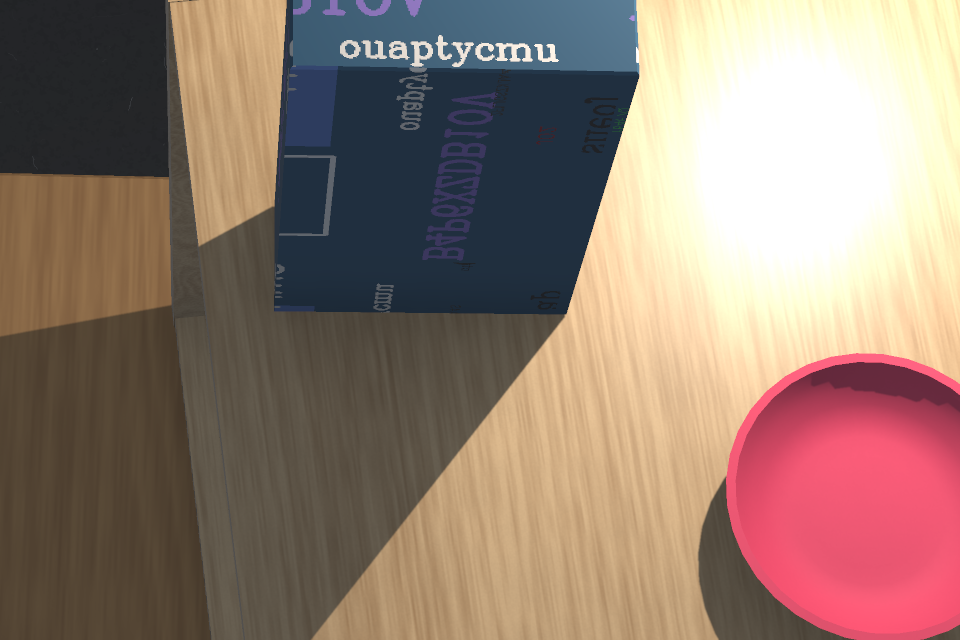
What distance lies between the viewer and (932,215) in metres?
1.00

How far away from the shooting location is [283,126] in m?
0.87

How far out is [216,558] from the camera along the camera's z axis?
1.23 metres

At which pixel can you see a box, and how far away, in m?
[446,151], 0.858 m

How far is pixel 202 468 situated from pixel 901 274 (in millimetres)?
366

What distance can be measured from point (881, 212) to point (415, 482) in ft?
0.60

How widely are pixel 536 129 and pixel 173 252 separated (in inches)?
15.14

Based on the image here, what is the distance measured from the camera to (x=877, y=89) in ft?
3.34

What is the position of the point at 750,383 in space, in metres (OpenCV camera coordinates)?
(0.087, 0.020, 0.975)

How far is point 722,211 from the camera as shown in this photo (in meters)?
1.00

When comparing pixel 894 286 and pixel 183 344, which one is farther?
pixel 183 344

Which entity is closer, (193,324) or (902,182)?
(902,182)

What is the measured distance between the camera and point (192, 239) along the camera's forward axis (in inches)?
47.04

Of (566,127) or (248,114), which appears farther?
(248,114)

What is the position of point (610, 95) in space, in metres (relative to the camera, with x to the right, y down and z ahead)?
(0.035, -0.061, 0.827)

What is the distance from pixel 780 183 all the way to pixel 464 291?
0.12 meters

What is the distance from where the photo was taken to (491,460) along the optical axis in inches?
37.69

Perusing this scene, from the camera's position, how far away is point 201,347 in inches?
49.87
